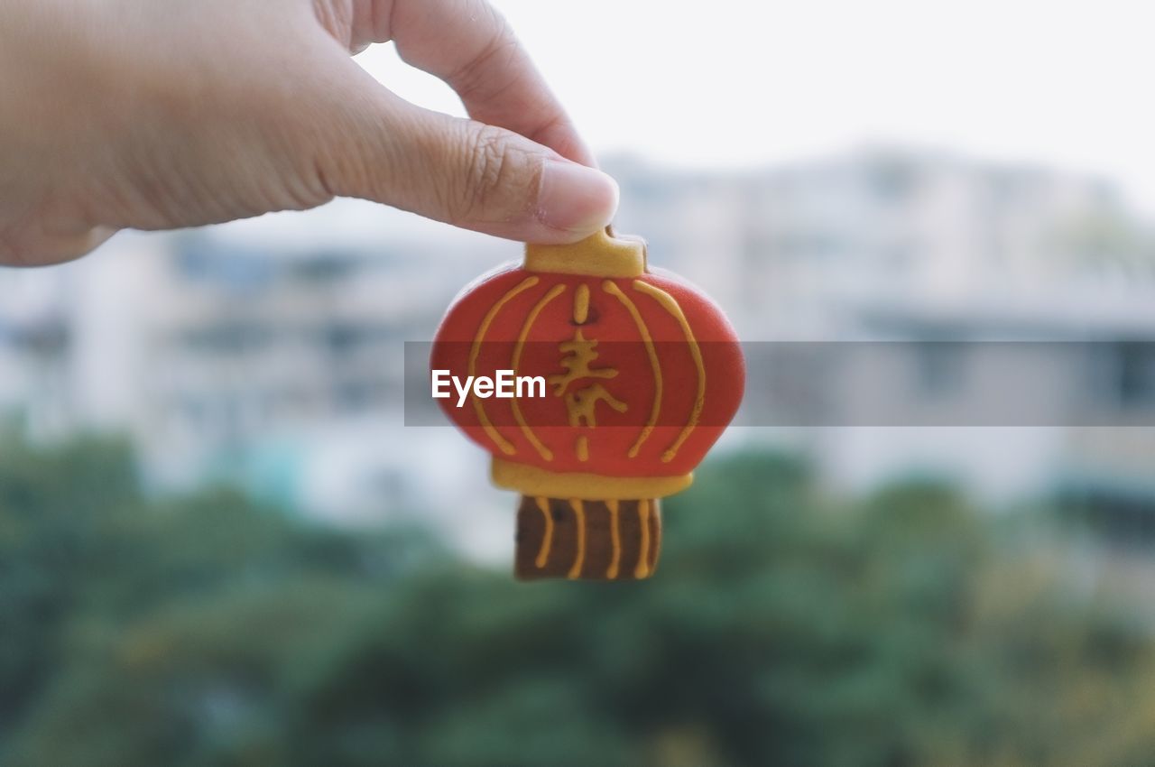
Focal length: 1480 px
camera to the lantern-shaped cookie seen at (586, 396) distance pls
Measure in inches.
12
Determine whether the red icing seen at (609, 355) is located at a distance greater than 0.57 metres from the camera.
No
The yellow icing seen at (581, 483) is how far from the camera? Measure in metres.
0.32
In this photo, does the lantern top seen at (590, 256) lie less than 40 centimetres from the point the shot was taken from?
Yes
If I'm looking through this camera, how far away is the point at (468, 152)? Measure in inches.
12
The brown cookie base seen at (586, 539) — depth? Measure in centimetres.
32
